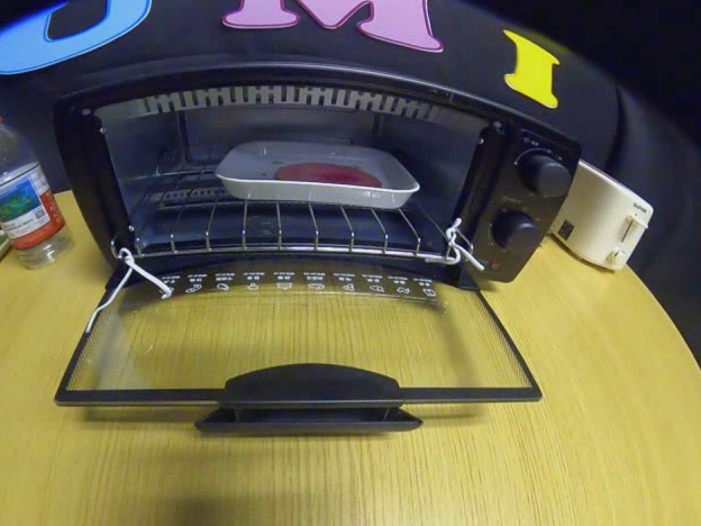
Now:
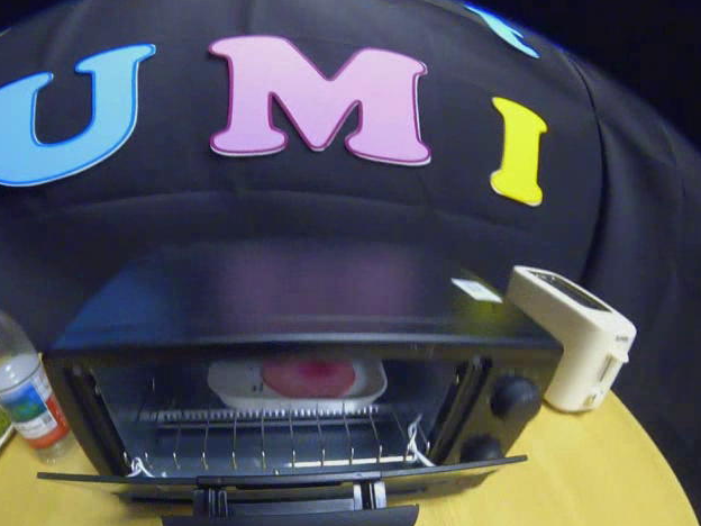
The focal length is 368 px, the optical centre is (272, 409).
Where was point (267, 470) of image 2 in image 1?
[281, 234]
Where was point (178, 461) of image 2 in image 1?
[177, 229]
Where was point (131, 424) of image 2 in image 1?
[129, 191]
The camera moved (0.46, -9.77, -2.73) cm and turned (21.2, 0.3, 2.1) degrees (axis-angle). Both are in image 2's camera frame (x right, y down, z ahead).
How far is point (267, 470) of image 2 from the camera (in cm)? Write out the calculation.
Match in image 1: (281, 234)
Lens distortion: too large to triangulate
Depth by eye ≈ 27.6 cm
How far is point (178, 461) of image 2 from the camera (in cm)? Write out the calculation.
Match in image 1: (177, 229)
Lens distortion: too large to triangulate
Depth by eye ≈ 28.3 cm
